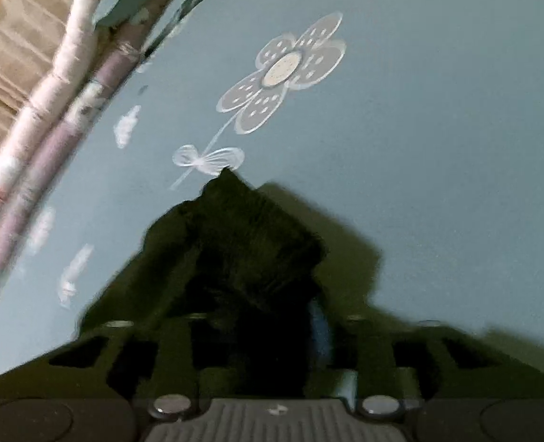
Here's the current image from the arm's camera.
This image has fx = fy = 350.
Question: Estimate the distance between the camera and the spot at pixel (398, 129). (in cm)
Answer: 19.8

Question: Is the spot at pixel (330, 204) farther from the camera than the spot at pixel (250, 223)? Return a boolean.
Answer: true

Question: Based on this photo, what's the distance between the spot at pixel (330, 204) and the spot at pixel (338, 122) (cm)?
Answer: 6.6

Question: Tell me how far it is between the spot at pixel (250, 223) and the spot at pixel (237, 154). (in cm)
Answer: 15.1

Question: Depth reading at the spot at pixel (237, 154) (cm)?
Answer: 29.7

